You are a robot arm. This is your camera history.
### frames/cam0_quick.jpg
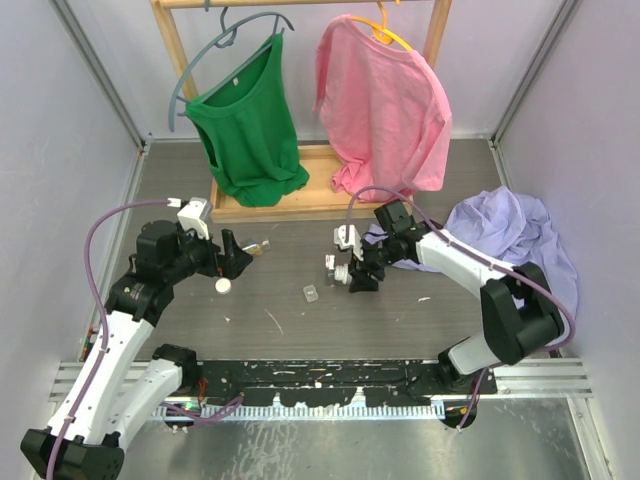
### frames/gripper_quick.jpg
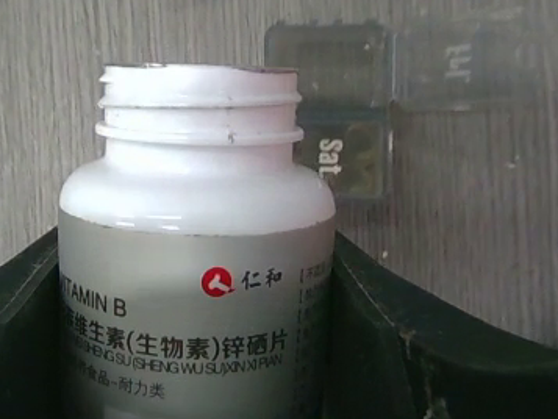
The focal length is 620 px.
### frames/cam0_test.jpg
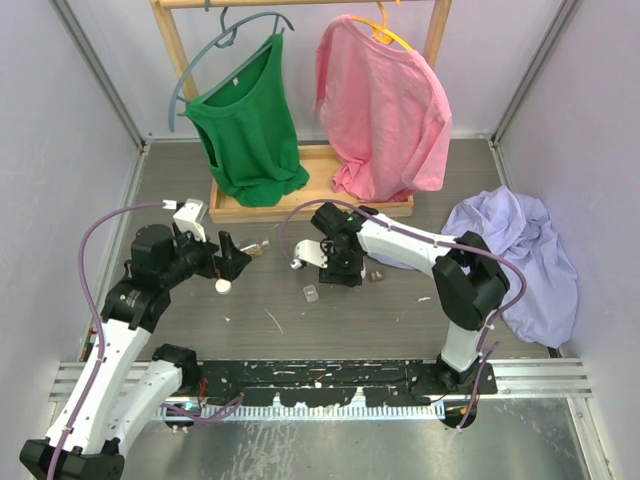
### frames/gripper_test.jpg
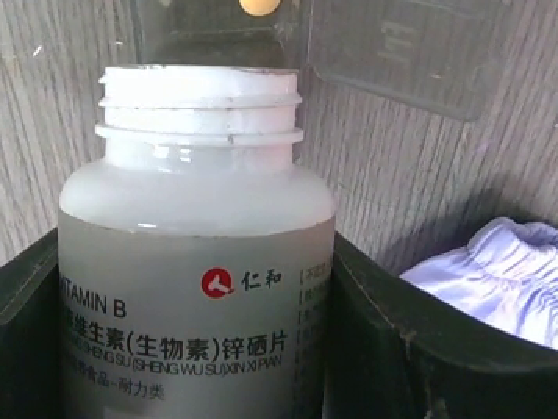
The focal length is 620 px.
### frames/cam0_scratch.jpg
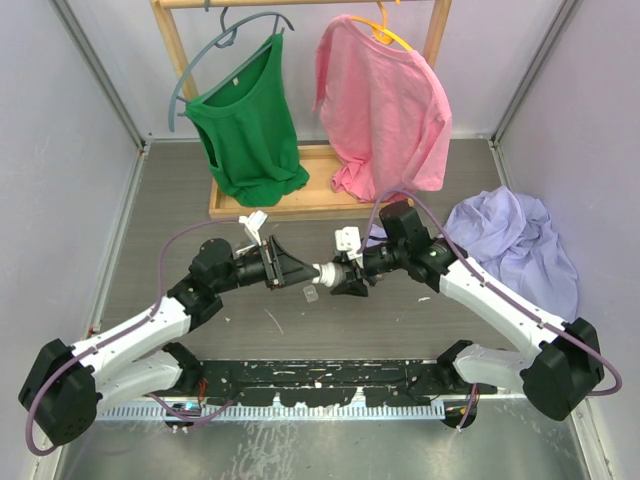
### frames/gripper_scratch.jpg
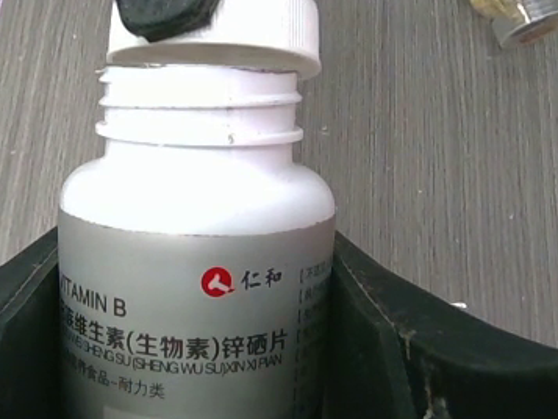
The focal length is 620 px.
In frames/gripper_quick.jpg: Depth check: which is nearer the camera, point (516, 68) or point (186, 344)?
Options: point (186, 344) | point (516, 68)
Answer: point (186, 344)
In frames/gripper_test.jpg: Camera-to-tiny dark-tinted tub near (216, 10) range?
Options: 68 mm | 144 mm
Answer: 144 mm
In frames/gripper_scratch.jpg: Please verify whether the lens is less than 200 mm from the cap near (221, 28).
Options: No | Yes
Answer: Yes
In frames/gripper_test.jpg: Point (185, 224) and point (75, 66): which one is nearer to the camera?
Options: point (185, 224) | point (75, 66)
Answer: point (185, 224)
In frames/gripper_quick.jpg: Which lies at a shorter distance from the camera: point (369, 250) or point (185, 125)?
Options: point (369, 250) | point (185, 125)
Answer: point (185, 125)
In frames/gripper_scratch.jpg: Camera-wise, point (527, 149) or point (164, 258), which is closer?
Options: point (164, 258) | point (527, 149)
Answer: point (164, 258)
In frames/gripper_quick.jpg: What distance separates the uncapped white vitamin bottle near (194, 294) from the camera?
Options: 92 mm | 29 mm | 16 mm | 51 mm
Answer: 92 mm
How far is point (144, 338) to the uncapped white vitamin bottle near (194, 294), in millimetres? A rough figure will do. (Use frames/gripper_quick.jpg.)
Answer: 11 mm.
